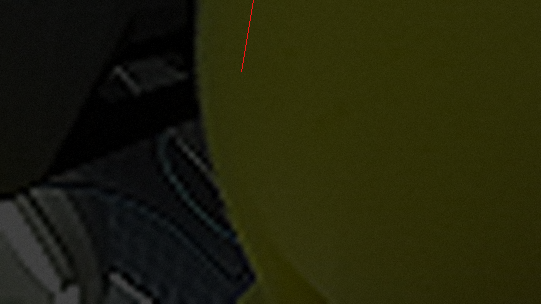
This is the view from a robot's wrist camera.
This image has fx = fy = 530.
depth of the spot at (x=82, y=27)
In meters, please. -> 0.198
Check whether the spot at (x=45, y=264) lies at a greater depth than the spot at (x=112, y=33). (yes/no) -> yes
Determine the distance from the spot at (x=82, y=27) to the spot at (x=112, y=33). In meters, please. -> 0.012
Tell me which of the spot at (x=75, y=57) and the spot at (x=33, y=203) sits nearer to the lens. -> spot at (x=75, y=57)
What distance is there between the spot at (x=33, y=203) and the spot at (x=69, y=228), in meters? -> 0.052
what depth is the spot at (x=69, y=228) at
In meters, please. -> 0.674
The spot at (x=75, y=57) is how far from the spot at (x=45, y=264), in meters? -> 0.616
